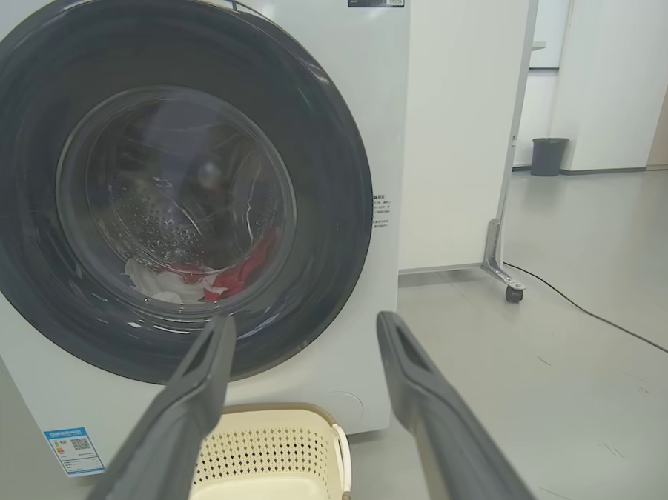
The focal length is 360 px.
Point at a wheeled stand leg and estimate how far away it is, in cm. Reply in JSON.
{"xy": [492, 265], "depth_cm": 127.3}
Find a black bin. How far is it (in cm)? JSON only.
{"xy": [548, 145], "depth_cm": 284.2}
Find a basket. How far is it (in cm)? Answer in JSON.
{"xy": [274, 465], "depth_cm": 62.3}
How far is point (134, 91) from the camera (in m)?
0.405
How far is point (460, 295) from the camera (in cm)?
122.1
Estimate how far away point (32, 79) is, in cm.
35.5
